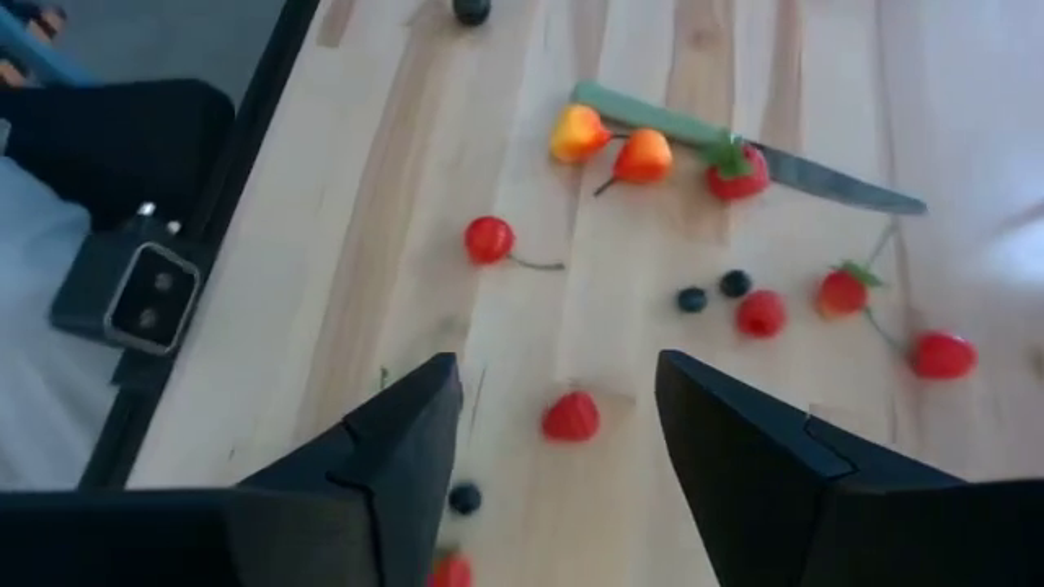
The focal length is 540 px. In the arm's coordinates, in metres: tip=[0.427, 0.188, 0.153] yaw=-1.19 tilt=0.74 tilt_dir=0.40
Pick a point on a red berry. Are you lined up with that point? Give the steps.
Red berry: pixel (571, 416)
Where the gripper would land if lowered straight down: (545, 453)
Offset right in the picture ≈ 0.012 m
Offset up in the picture ≈ 0.014 m
Picture right, in the arm's axes = (cos(yaw), sin(yaw)) = (cos(-1.19), sin(-1.19)) = (0.372, -0.928)
Picture up, in the arm's axes = (-sin(yaw), cos(yaw)) = (0.928, 0.372)
Move = offset right * picture right + offset up * picture up = 0.012 * (0.372, -0.928) + 0.014 * (0.928, 0.372) = (0.017, -0.006) m
New position = tip + move = (0.427, 0.188) + (0.017, -0.006) = (0.444, 0.182) m
Length of the move = sqrt(0.017^2 + (-0.006)^2) = 0.018 m
Lined up (within 0.02 m)? 0.018 < 0.02, so yes
